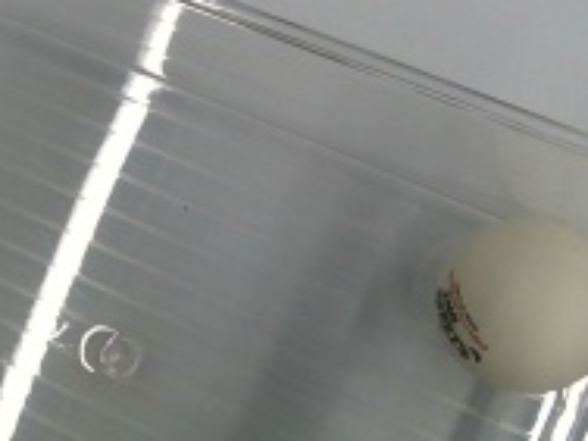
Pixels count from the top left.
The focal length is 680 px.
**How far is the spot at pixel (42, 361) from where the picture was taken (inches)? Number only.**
7.7

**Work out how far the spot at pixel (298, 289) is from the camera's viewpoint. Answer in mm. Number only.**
191

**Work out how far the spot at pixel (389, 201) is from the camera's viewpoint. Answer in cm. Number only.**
19.1

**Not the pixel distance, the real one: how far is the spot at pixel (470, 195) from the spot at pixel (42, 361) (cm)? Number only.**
13.2

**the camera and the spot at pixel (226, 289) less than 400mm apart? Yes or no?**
yes

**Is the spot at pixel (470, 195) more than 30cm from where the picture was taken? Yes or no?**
no

